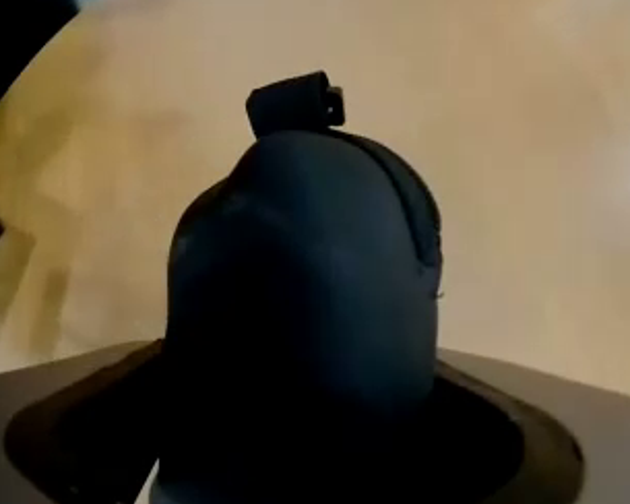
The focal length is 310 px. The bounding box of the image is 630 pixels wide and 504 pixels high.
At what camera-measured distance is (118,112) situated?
140mm

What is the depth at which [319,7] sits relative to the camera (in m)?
0.153

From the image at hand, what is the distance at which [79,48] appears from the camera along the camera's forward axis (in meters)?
0.145

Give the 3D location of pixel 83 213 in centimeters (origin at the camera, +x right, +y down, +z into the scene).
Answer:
(-11.6, -1.5, 13.3)

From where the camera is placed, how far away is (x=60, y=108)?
0.140 m

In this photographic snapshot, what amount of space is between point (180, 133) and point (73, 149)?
0.216 ft

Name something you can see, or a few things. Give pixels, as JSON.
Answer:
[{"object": "case", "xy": [306, 323]}]

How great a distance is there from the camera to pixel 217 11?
151 mm

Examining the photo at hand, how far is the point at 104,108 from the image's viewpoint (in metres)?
0.140

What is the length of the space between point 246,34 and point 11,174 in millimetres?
167

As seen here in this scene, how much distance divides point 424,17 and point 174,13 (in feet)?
0.528

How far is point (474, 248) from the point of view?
0.449 ft

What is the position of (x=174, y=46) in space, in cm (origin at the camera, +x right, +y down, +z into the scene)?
(-8.3, -11.8, 14.7)

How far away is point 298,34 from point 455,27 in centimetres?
9.9

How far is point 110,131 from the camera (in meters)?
0.139
